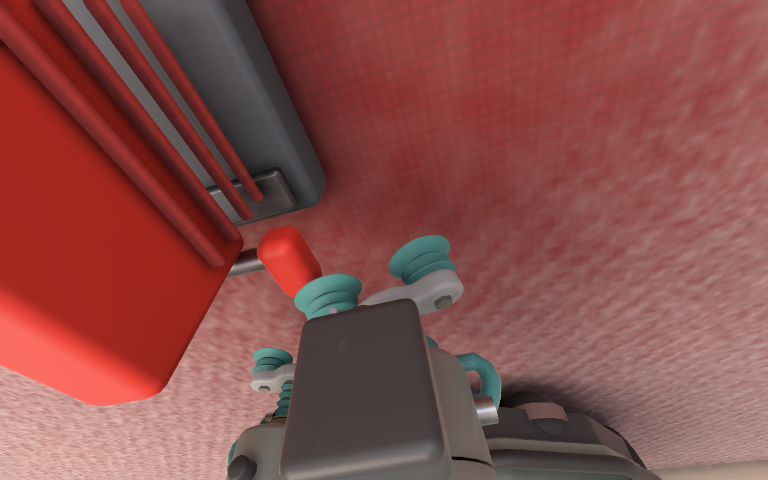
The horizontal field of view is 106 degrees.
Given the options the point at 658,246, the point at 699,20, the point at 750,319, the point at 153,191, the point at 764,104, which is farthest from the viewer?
the point at 750,319

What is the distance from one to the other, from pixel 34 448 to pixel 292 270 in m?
0.816

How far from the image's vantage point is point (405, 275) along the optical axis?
0.445ft

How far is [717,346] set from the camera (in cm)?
34.8

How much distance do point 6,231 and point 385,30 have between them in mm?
159

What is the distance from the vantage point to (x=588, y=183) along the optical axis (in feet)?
0.677

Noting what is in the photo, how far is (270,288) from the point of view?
0.270 m

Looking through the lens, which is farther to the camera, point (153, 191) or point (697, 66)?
point (697, 66)

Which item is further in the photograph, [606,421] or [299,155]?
[606,421]

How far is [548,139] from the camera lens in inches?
7.32

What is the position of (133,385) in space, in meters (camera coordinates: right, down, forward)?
(-0.069, 0.040, 0.080)

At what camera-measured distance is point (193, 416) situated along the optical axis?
0.453m

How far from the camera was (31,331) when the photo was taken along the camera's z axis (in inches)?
2.48

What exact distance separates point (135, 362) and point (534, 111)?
216 mm

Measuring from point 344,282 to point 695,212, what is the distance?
0.276m

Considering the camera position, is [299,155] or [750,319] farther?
[750,319]

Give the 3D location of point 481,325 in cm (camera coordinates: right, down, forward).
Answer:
(10.5, 9.2, 31.3)

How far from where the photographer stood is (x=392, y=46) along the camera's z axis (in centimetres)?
15.3

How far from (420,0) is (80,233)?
0.164 m

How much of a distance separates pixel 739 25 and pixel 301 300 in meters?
0.262

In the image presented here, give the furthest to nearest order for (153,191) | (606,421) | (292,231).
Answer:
(606,421), (292,231), (153,191)

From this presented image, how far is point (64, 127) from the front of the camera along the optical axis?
0.076 metres

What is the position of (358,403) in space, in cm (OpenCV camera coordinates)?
(-0.5, 3.3, 5.9)
